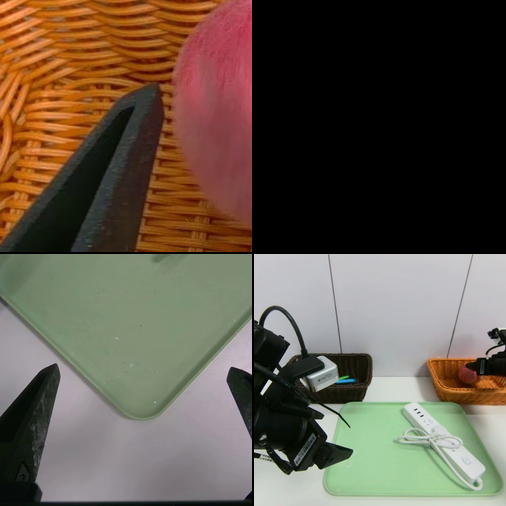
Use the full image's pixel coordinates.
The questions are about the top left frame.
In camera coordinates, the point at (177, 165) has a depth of 22.9 cm.
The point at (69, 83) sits 25.3 cm from the camera.
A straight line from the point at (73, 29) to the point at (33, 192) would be 6.6 cm long.
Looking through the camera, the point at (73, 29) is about 23.3 cm away.
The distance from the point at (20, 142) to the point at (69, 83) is 3.1 cm.
